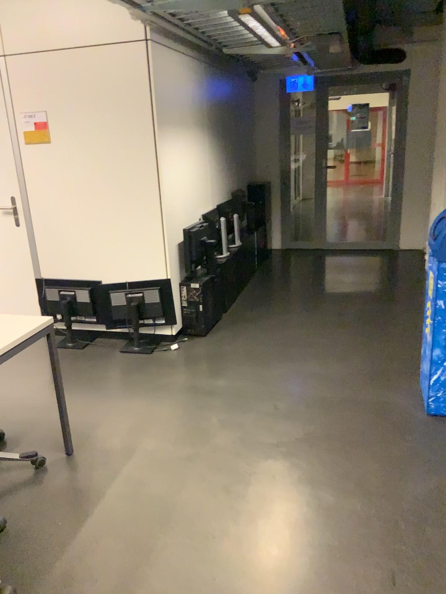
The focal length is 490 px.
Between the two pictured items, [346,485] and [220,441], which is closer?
[346,485]

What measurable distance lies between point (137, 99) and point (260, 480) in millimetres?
2473

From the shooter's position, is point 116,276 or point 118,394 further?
point 116,276

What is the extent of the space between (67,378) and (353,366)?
73.9 inches

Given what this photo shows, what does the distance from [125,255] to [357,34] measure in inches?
97.1

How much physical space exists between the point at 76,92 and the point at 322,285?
9.24ft

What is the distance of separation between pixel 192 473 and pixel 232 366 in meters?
1.13

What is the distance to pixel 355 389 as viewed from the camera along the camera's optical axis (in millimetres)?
2941

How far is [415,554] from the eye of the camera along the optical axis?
1791 mm

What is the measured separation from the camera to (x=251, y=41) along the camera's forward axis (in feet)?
12.3

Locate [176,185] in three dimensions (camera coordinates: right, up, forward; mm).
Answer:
(-337, 777, 3660)

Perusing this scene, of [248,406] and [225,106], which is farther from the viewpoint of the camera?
[225,106]

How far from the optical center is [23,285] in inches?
157

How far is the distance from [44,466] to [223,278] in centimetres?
249

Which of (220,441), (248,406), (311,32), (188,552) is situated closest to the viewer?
(188,552)

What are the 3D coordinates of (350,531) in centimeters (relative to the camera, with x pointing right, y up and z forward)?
(50, -93, 191)

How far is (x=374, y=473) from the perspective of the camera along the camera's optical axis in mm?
2223

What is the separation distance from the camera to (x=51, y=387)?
3.14m

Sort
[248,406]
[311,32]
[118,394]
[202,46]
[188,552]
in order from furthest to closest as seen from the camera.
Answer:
[202,46], [311,32], [118,394], [248,406], [188,552]

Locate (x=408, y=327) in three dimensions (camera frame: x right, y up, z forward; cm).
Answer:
(145, -28, 383)

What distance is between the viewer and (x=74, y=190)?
11.8 ft

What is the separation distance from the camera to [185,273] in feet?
12.5

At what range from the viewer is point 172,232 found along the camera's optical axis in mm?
3605
